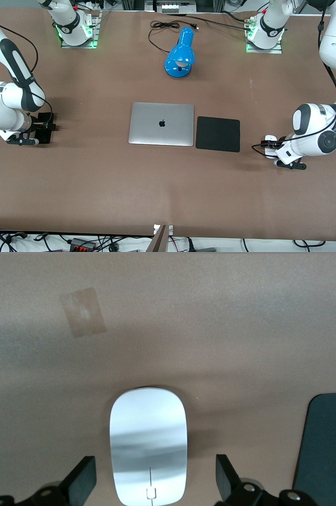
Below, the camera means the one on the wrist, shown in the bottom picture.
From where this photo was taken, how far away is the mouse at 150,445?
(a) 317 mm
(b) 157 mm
(b) 157 mm
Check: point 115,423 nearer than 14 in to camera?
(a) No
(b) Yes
(b) Yes
